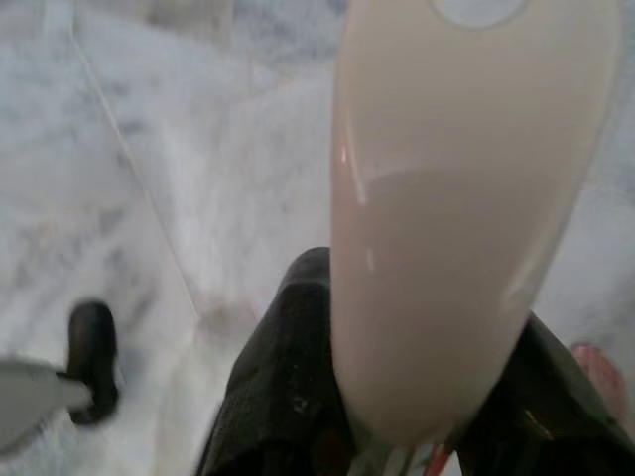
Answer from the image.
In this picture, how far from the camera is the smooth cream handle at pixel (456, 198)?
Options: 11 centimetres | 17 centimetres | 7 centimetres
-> 7 centimetres
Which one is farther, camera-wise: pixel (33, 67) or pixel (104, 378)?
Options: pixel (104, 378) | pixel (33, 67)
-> pixel (33, 67)
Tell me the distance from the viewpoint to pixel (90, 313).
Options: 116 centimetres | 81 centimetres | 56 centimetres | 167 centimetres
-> 56 centimetres
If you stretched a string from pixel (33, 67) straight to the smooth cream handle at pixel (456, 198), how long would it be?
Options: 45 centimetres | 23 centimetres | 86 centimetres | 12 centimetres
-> 86 centimetres
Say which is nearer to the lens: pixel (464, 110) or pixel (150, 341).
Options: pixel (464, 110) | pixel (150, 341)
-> pixel (464, 110)
